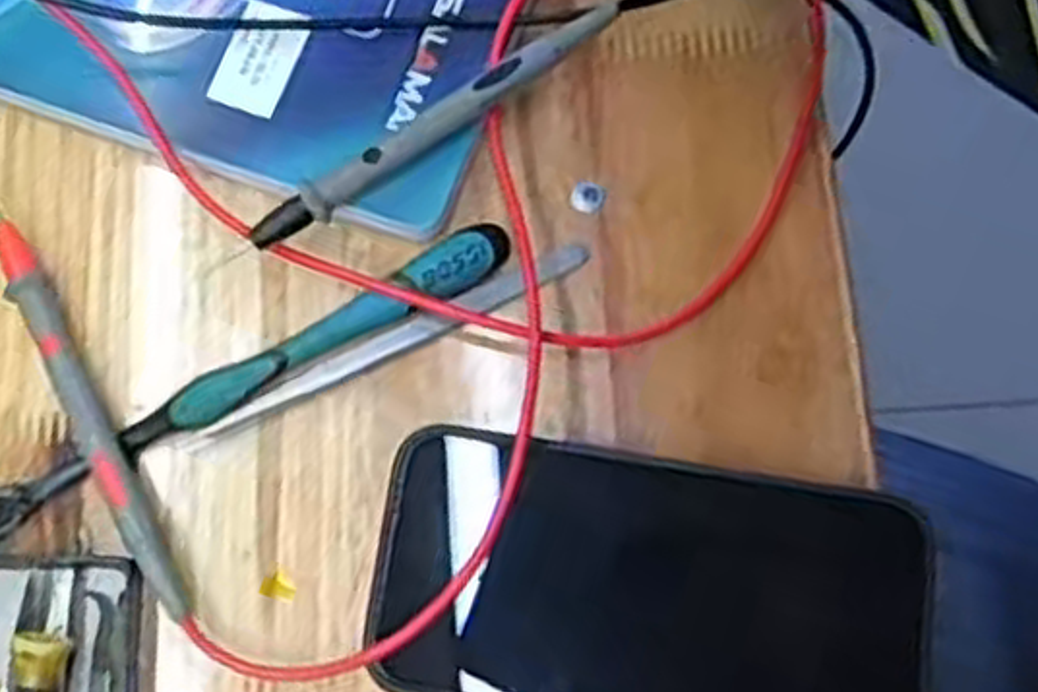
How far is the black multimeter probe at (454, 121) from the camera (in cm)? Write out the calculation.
Endpoints: (253, 244), (620, 9)
Actual span: about 12.9 cm
Span in the image = sqrt((620 - 253)^2 + (244 - 9)^2) = 436 px
Focal length: about 1270 px
Distance = focal length * actual span / span in the image = 1270 * 12.9 / 436 = 37.6 cm
